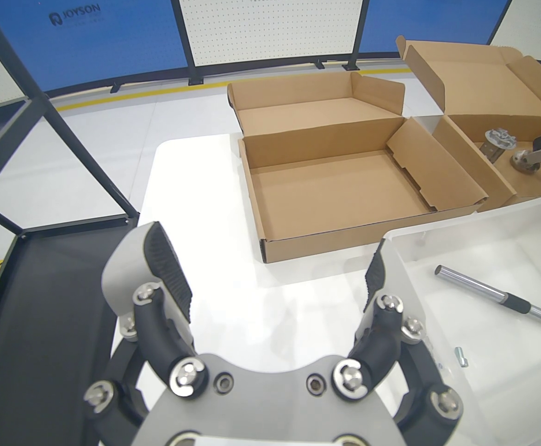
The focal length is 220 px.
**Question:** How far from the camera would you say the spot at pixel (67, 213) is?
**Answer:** 1069 mm

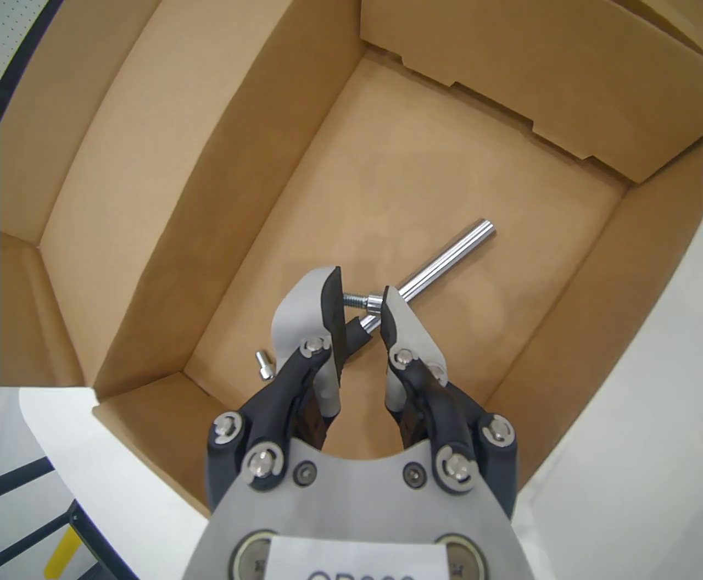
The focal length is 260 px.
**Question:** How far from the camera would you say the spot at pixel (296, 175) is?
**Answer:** 200 mm

